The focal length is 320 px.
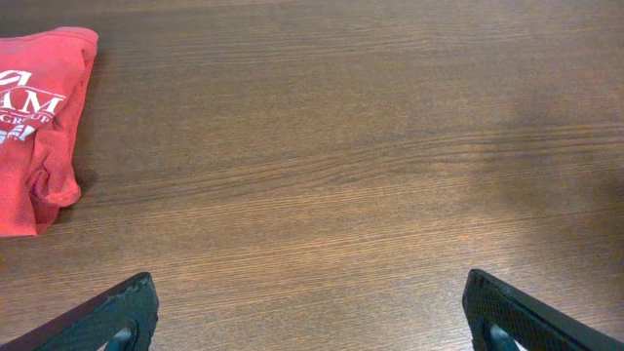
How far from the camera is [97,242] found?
11.58 inches

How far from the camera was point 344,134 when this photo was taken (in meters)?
0.35

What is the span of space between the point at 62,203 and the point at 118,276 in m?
0.09

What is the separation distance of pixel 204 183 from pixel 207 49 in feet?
0.59

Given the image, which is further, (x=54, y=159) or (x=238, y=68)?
(x=238, y=68)

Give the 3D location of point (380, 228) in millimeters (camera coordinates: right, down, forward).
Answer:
(67, 52, 314)

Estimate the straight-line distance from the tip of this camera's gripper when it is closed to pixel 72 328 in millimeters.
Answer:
57

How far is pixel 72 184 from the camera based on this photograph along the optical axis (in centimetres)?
29.6

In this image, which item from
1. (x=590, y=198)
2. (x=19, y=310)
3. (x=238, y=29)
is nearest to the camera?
(x=19, y=310)

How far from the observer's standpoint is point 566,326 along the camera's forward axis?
62mm

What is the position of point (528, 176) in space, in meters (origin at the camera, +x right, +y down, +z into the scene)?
(0.238, 0.001, 0.346)

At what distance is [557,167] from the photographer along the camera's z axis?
1.157 feet

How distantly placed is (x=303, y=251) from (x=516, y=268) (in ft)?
0.68

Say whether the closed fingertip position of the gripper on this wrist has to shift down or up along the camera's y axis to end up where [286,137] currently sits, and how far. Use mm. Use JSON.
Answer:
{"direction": "up", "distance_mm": 76}

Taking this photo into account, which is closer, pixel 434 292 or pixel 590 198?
pixel 434 292

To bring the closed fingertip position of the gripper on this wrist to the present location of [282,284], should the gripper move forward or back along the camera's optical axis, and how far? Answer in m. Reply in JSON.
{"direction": "forward", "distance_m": 0.194}

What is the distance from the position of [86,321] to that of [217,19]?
429 millimetres

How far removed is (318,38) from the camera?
410 millimetres

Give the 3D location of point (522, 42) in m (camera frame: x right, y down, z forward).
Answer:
(0.285, -0.183, 0.428)

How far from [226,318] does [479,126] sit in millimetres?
340

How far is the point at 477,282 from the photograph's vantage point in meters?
0.09

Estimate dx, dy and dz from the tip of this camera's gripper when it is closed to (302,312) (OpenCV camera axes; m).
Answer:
(-0.008, 0.087, 0.185)

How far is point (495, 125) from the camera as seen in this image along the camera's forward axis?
0.37 meters

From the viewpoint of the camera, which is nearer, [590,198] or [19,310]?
[19,310]

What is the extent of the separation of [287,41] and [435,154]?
23.2 centimetres

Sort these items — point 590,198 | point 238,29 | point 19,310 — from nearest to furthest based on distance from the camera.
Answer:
1. point 19,310
2. point 590,198
3. point 238,29

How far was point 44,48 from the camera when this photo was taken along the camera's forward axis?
332 millimetres
